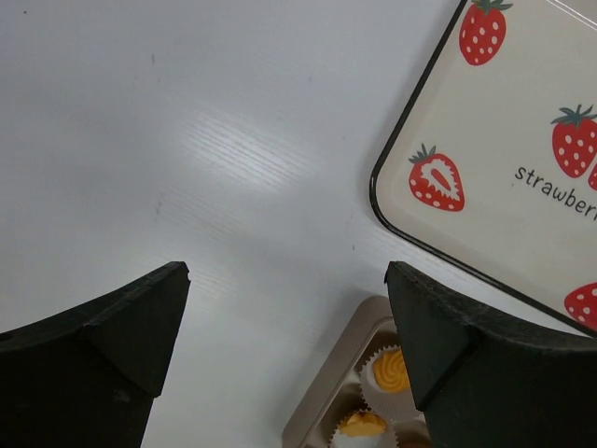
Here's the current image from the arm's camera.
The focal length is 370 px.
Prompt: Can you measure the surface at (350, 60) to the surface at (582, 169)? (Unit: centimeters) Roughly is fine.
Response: 24 cm

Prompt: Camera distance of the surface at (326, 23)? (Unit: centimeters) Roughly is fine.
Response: 32 cm

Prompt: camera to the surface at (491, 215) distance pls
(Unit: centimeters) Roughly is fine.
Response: 34 cm

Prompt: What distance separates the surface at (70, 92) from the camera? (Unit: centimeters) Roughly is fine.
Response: 31 cm

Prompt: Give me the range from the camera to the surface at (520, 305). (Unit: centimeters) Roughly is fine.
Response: 35 cm

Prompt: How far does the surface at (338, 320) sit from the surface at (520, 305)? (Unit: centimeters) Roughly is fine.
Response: 18 cm

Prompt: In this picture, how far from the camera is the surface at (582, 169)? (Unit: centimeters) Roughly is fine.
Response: 33 cm

